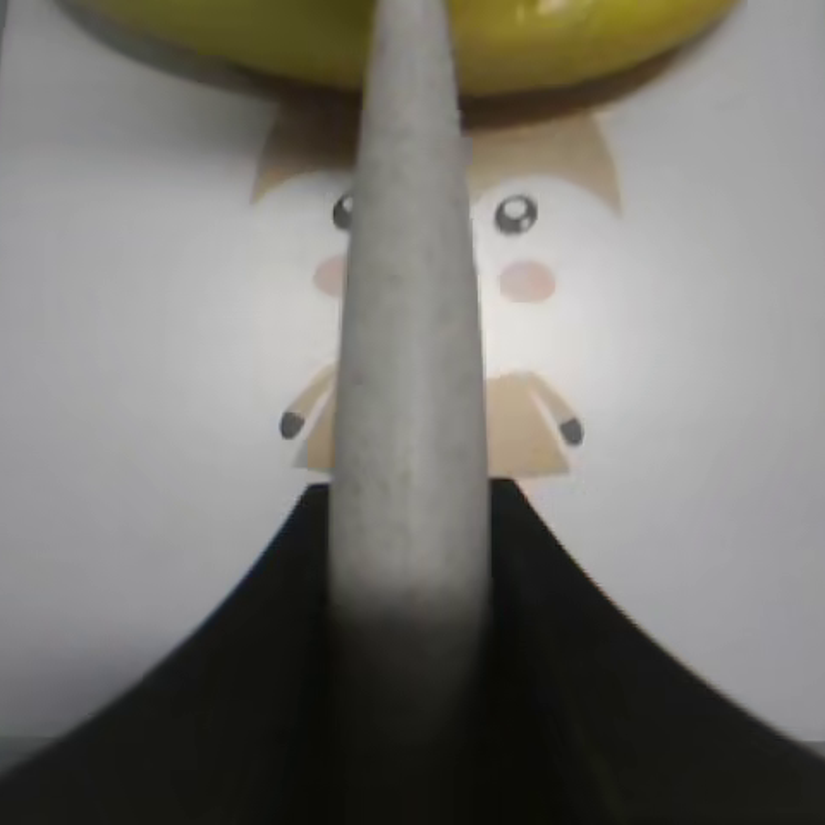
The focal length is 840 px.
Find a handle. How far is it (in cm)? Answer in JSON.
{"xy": [415, 344], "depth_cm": 9.6}
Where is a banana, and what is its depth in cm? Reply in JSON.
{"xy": [282, 35], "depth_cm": 18.7}
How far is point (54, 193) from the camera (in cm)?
20.5
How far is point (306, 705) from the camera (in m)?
0.078
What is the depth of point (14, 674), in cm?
18.2
